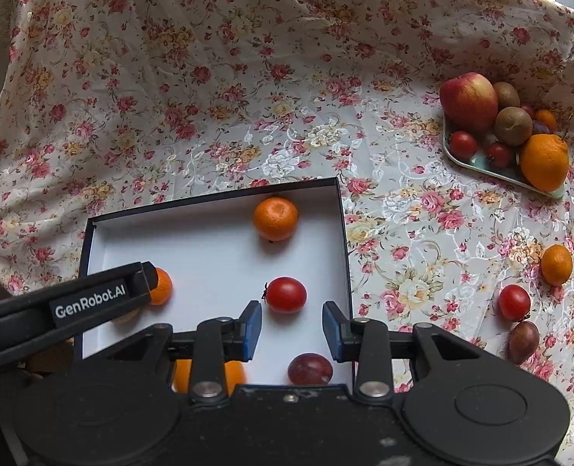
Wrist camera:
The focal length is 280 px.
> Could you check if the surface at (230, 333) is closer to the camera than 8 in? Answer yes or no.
Yes
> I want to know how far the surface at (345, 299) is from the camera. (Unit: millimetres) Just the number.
252
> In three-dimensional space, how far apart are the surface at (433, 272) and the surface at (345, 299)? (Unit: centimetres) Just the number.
9.0
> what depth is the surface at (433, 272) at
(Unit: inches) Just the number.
9.7
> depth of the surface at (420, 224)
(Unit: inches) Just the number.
10.5
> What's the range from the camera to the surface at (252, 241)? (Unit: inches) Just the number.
11.6
